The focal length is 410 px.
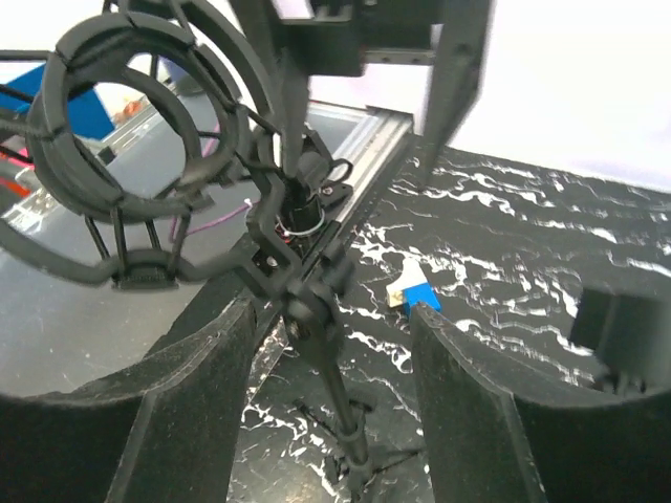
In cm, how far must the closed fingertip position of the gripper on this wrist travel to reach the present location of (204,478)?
7.1

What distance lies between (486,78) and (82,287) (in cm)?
68.3

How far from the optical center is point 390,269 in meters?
0.543

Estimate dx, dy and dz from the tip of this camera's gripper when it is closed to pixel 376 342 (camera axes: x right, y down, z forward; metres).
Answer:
(0.049, 0.081, 0.330)

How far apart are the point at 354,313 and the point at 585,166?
0.423 m

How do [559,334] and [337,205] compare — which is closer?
[559,334]

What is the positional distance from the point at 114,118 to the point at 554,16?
2252 mm

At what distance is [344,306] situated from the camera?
517mm

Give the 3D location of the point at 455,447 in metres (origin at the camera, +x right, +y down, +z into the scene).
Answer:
(0.027, 0.044, 0.092)

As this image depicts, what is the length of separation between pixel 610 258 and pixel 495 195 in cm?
17.0

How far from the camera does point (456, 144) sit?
68.9 cm

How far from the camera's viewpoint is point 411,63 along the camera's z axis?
26.1cm

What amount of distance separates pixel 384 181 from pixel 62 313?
0.507 metres

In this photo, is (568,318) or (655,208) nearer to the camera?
(568,318)

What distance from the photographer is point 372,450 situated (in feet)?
1.327

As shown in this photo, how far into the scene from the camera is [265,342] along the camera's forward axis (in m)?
0.506

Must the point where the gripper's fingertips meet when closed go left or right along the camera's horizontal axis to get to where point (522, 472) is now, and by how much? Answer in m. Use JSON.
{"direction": "right", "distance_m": 0.030}

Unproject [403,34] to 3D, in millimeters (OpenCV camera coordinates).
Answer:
(40, -132, 242)

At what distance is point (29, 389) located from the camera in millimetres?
499

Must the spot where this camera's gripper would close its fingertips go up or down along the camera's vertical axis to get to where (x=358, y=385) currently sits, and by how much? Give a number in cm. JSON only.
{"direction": "down", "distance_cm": 12.2}

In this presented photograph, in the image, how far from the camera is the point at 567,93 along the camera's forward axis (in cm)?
58.6

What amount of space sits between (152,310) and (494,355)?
539 millimetres

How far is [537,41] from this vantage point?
21.94 inches

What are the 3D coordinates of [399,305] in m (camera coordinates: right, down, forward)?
(0.079, 0.061, 0.506)

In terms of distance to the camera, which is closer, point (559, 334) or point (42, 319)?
point (559, 334)

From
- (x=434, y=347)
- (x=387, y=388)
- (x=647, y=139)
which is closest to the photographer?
(x=434, y=347)

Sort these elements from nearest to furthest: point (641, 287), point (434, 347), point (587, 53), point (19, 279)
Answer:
1. point (434, 347)
2. point (641, 287)
3. point (587, 53)
4. point (19, 279)
